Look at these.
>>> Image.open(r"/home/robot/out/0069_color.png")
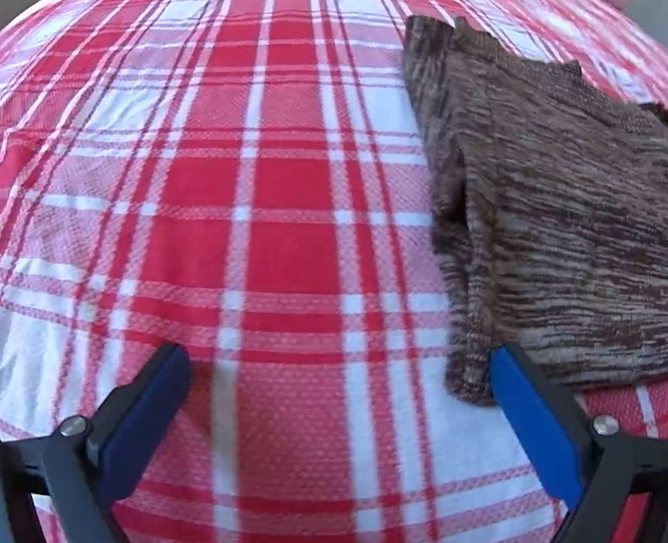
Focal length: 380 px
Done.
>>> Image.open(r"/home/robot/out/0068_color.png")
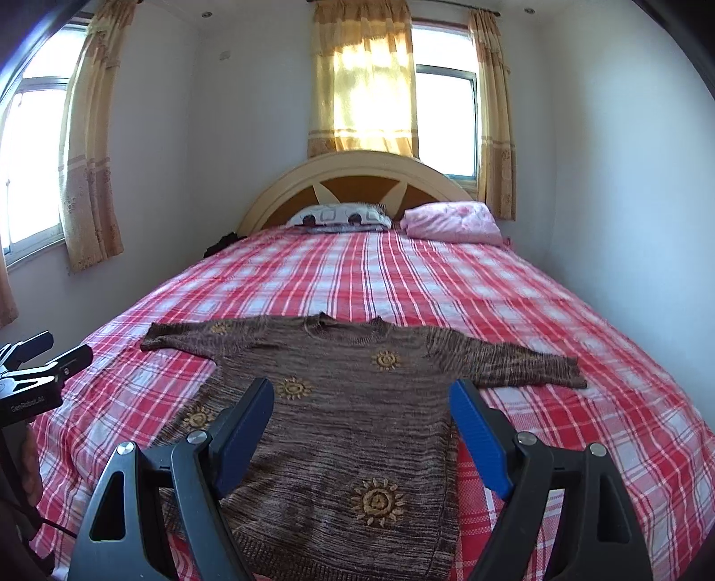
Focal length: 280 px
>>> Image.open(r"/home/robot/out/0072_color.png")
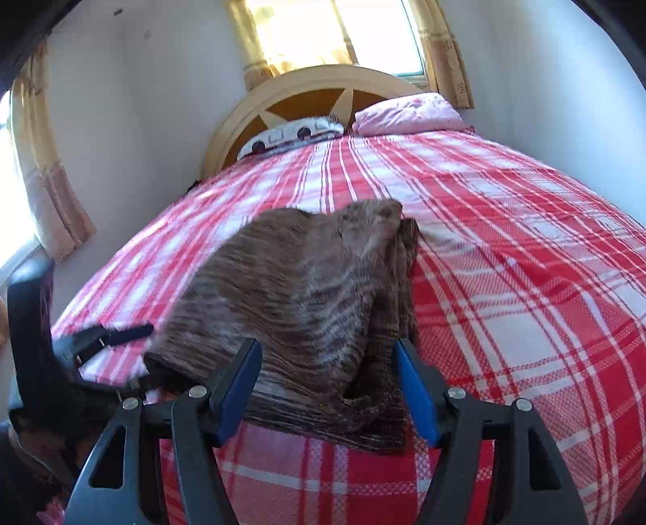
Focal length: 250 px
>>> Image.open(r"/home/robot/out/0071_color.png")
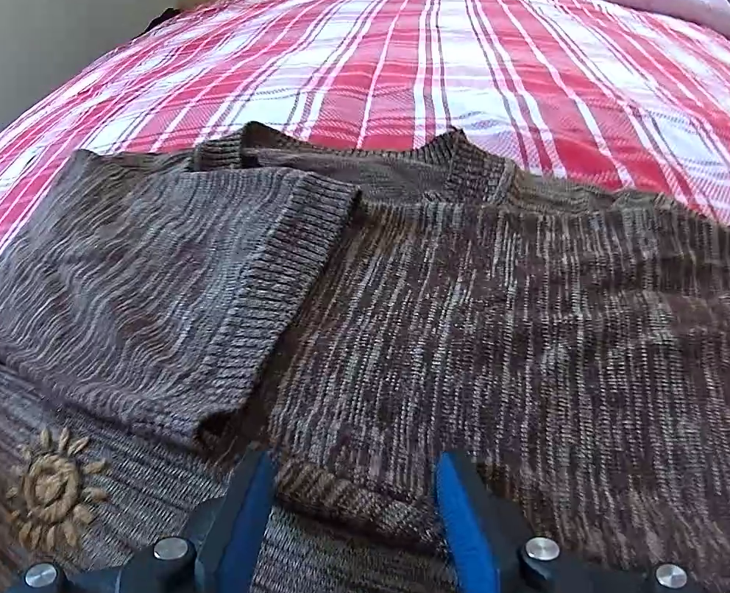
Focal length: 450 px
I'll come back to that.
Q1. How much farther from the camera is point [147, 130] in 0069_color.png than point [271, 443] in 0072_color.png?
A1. 2.0 inches

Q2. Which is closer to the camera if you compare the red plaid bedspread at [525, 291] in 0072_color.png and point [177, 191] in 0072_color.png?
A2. the red plaid bedspread at [525, 291] in 0072_color.png

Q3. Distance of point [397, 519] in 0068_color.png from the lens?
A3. approximately 8.5 inches

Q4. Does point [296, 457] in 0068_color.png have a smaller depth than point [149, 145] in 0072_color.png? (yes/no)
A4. yes

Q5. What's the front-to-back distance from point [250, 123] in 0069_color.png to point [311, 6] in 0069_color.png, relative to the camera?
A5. approximately 3.5 inches

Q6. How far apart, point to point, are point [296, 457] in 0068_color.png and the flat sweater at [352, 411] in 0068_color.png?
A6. approximately 4.1 inches

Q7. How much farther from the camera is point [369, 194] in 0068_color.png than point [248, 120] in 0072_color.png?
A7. 14.3 inches

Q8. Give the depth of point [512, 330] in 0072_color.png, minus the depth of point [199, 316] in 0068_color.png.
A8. -20.2 inches

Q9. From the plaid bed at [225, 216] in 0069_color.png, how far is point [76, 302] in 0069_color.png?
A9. approximately 2.8 inches

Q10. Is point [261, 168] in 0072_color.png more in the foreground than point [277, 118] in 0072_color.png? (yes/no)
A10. yes

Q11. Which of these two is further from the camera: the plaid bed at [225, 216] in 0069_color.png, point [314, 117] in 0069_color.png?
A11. point [314, 117] in 0069_color.png

